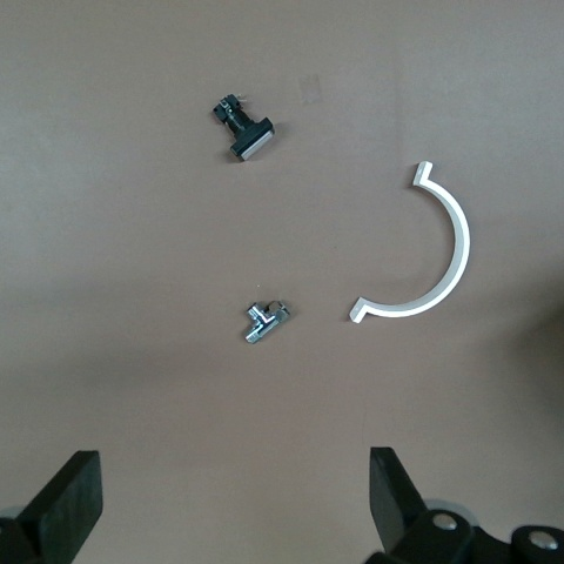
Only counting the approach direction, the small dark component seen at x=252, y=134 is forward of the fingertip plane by 323 millimeters.
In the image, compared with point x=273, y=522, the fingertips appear higher.
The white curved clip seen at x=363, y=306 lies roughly 381 millimeters from the fingertips.
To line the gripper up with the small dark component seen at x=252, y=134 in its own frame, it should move 6 millimeters left and 192 millimeters up.
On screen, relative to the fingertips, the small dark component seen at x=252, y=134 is higher.
